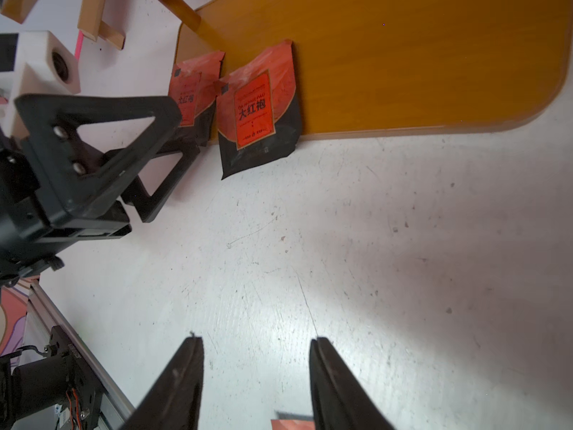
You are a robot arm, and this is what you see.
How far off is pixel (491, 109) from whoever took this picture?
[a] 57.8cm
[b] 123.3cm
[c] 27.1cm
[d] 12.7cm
[d] 12.7cm

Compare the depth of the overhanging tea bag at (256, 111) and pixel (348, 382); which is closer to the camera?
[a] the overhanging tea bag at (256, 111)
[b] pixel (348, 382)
[b] pixel (348, 382)

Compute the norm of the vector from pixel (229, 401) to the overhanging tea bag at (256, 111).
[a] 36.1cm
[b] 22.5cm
[b] 22.5cm

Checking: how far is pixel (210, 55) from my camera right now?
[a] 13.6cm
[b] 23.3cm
[b] 23.3cm

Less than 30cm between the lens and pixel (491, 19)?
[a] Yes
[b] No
[a] Yes

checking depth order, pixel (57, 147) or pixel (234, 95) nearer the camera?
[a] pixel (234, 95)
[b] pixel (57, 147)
[b] pixel (57, 147)

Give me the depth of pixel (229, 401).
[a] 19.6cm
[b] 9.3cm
[a] 19.6cm

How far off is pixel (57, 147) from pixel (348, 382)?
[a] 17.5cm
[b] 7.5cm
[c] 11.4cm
[a] 17.5cm

